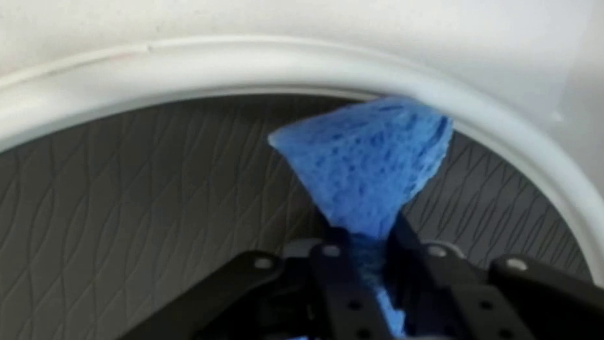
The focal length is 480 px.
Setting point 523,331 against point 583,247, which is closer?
point 523,331

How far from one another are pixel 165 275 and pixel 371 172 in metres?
0.09

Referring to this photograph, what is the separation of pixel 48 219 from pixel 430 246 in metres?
0.12

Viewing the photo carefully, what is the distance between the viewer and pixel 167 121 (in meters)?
0.15

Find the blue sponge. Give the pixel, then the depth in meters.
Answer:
(369, 155), 0.141 meters

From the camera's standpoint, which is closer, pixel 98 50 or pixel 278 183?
pixel 98 50

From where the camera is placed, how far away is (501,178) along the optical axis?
0.21 meters

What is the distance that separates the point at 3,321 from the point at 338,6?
0.17m

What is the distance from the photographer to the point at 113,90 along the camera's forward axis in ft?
0.45

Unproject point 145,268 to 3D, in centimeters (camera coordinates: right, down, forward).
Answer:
(-5.7, 3.6, 16.8)

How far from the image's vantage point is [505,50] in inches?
8.76

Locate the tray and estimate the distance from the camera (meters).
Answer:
[45, 220], 0.149 meters

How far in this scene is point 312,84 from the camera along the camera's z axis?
16.4 cm

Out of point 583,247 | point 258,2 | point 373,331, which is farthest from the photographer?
point 583,247

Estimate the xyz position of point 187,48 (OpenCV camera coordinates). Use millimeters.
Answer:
(-36, -39, 150)

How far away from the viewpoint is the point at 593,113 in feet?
0.84

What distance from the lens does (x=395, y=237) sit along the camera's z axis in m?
0.14

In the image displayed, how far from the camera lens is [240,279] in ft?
0.36

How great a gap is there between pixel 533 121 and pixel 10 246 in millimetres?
232
